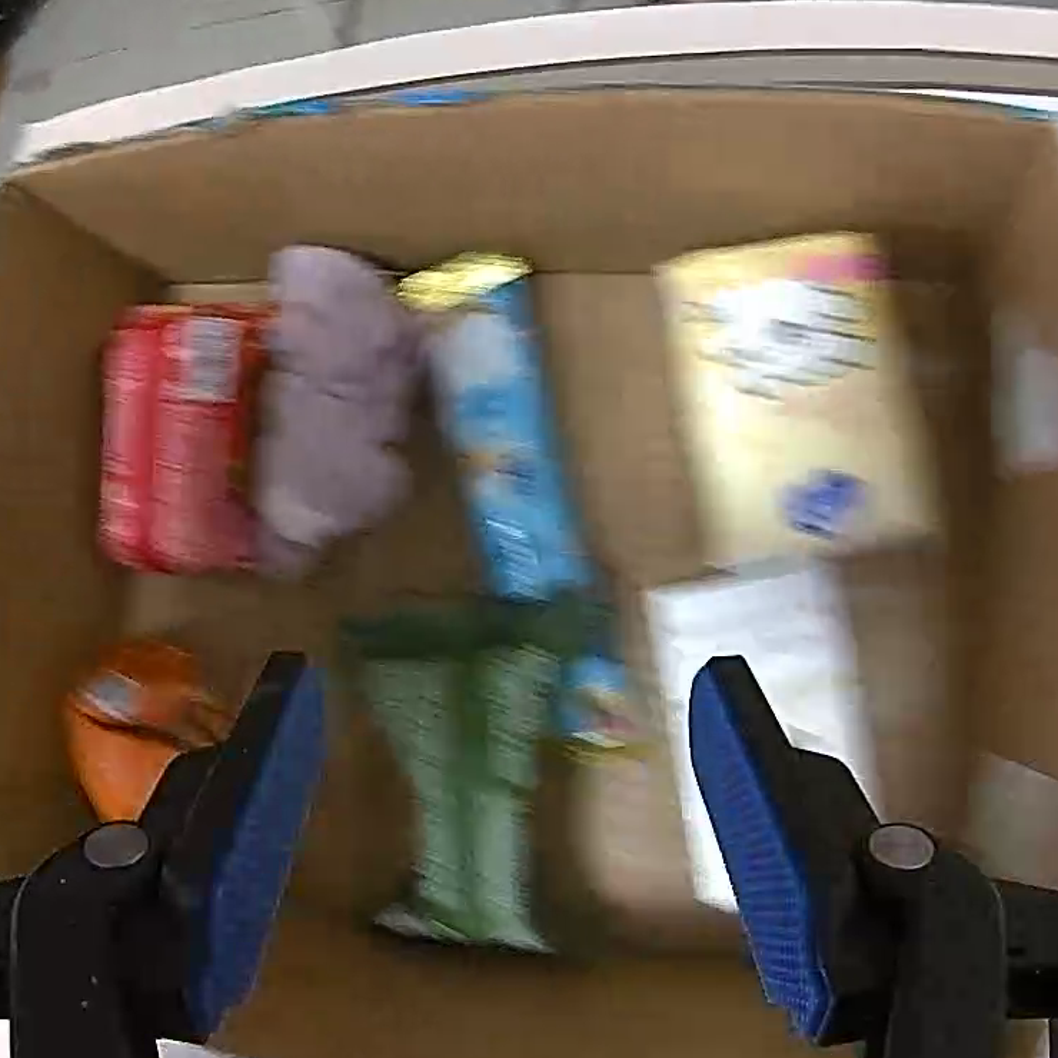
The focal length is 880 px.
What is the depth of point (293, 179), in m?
0.257
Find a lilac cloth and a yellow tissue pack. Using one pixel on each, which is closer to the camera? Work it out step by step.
Lilac cloth: at (348, 346), depth: about 27.8 cm
Yellow tissue pack: at (808, 449), depth: about 23.3 cm
Depths: 23.3 < 27.8
Answer: yellow tissue pack
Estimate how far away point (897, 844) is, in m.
0.073
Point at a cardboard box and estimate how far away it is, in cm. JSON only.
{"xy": [991, 636], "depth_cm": 24.3}
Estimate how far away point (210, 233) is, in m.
0.296
